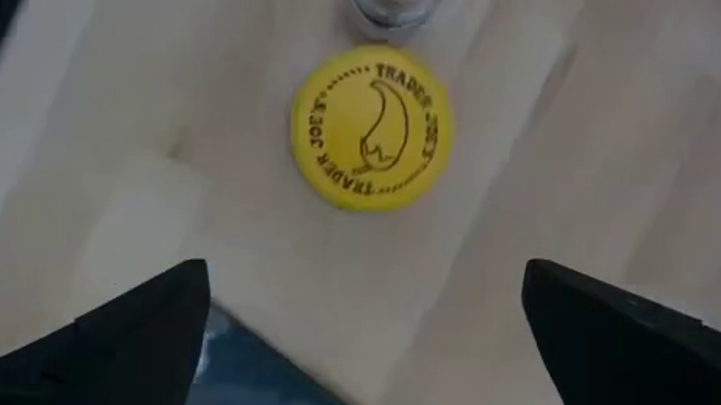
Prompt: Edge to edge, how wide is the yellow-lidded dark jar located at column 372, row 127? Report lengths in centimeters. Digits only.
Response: 4.8

